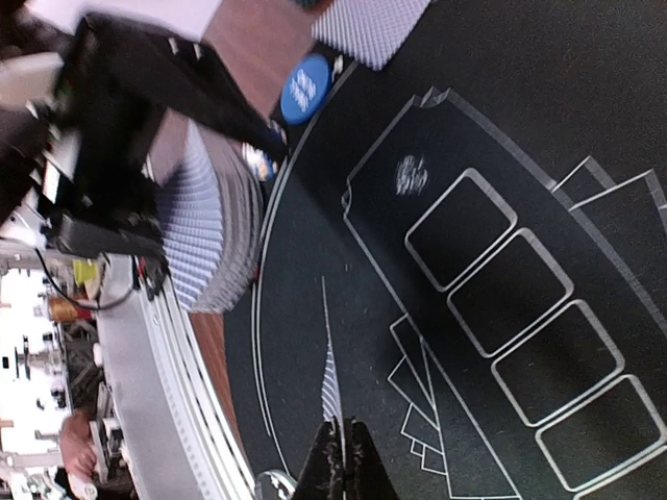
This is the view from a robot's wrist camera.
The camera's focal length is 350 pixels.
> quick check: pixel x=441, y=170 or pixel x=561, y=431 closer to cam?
pixel x=561, y=431
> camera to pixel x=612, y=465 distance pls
approx. 0.089 m
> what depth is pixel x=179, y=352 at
approx. 0.351 m
